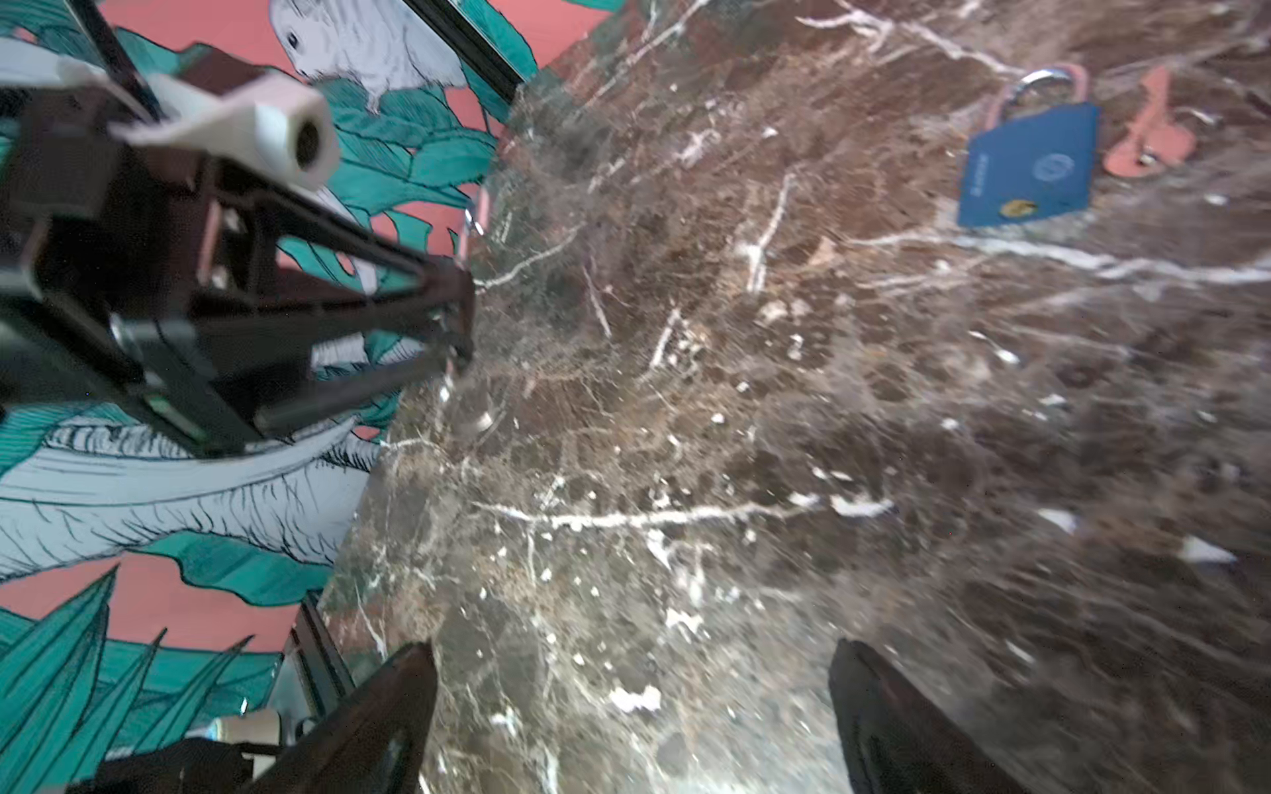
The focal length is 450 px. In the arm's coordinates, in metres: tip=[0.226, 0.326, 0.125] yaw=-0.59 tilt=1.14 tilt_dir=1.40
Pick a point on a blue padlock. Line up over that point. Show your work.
Blue padlock: pixel (1028, 169)
Going straight down, the gripper lands at: (823, 671)
Gap right in the picture ≈ 0.116 m
Gap up in the picture ≈ 0.149 m
Picture right, in the arm's axes = (cos(yaw), sin(yaw)) = (cos(-0.59), sin(-0.59)) = (0.831, -0.556)
Picture up, in the arm's axes = (-sin(yaw), cos(yaw)) = (0.556, 0.831)
Move = gap right · picture right + gap up · picture up = 0.116 · (0.831, -0.556) + 0.149 · (0.556, 0.831) = (0.179, 0.059) m
New position = tip + move = (0.226, 0.326) + (0.179, 0.059) = (0.405, 0.385) m
Length of the move = √(0.179² + 0.059²) = 0.188 m
Lined up to begin with (within 0.02 m)? 0.188 ≥ 0.02, so no
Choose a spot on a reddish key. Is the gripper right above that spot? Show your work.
Reddish key: pixel (1149, 137)
Going straight down, the gripper lands at: (823, 671)
Gap right in the picture ≈ 0.147 m
Gap up in the picture ≈ 0.149 m
Picture right, in the arm's axes = (cos(yaw), sin(yaw)) = (cos(-0.59), sin(-0.59)) = (0.831, -0.556)
Picture up, in the arm's axes = (-sin(yaw), cos(yaw)) = (0.556, 0.831)
Move = gap right · picture right + gap up · picture up = 0.147 · (0.831, -0.556) + 0.149 · (0.556, 0.831) = (0.205, 0.042) m
New position = tip + move = (0.226, 0.326) + (0.205, 0.042) = (0.431, 0.368) m
Length of the move = √(0.205² + 0.042²) = 0.209 m
Lined up (within 0.02 m)? 0.209 ≥ 0.02, so no
